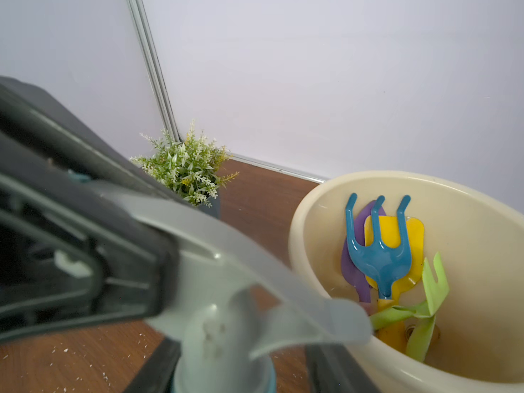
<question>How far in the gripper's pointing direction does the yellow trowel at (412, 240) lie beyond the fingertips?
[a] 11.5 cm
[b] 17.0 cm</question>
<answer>b</answer>
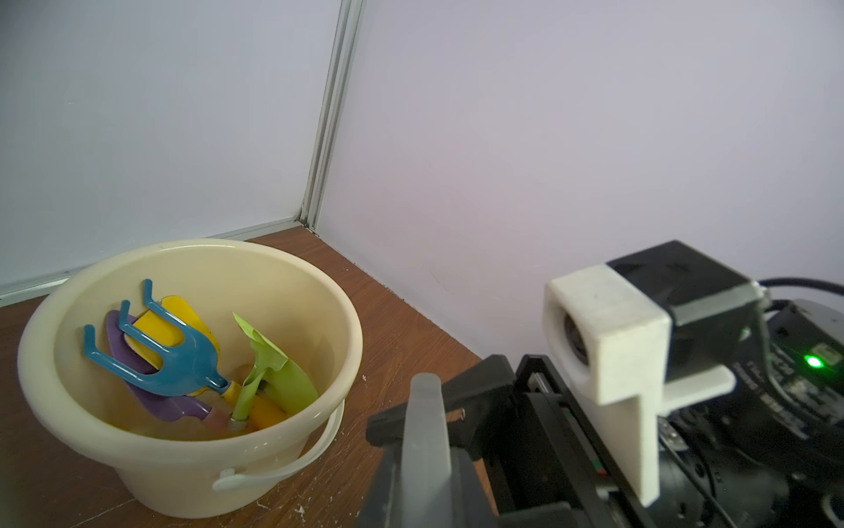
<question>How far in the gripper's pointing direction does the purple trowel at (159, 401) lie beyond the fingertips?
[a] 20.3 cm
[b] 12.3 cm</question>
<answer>b</answer>
